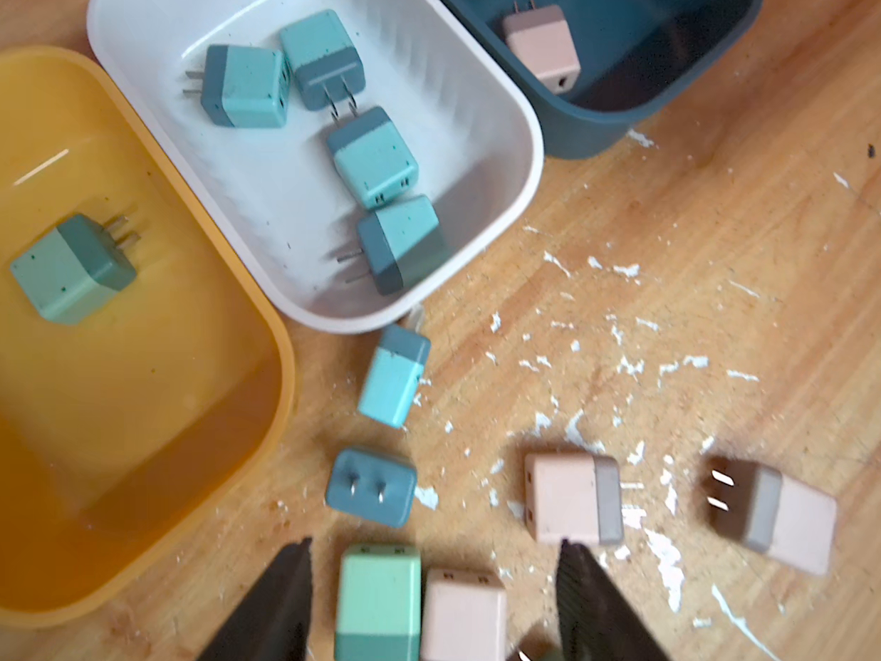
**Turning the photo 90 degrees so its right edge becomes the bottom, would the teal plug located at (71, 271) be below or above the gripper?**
above

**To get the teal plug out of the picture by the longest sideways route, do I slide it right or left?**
right

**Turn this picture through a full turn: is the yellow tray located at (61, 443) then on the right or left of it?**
left

